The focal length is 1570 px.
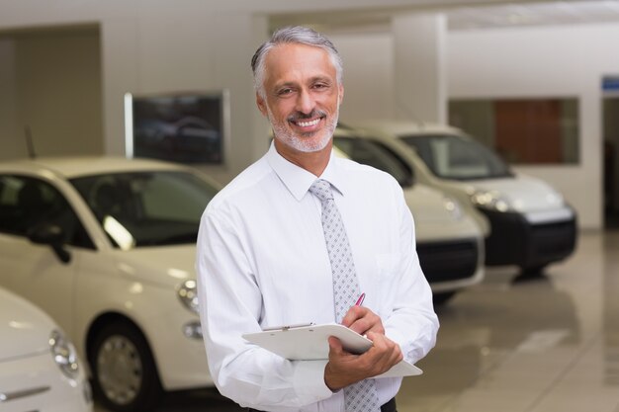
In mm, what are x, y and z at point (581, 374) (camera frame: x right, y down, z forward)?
(1776, 1102, 10248)

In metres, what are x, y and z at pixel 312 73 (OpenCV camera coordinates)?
(0.01, -0.28, 3.35)

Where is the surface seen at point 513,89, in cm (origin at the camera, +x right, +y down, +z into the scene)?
(341, -195, 2622)

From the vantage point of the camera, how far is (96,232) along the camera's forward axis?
9404 mm

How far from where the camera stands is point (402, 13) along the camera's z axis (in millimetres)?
15236

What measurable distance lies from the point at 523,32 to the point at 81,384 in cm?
1991

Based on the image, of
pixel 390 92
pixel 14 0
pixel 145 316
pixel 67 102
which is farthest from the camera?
pixel 390 92

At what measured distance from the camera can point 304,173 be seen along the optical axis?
138 inches

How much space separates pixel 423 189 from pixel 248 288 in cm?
1082

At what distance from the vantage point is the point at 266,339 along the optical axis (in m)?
3.12

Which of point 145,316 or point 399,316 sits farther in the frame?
point 145,316

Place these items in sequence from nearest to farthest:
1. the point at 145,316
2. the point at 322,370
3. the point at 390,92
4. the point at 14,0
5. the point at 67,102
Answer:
the point at 322,370
the point at 145,316
the point at 14,0
the point at 67,102
the point at 390,92

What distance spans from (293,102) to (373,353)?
1.99ft

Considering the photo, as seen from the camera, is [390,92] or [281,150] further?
[390,92]

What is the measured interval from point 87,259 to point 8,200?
1.20 metres

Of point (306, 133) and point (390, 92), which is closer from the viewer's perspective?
point (306, 133)

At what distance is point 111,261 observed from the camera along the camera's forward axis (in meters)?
9.10

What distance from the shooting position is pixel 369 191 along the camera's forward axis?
363 centimetres

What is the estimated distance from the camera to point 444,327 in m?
13.0

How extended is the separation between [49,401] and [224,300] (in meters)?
3.36

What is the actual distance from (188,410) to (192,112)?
623cm

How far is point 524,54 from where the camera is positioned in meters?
25.9

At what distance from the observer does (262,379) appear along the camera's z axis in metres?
3.25
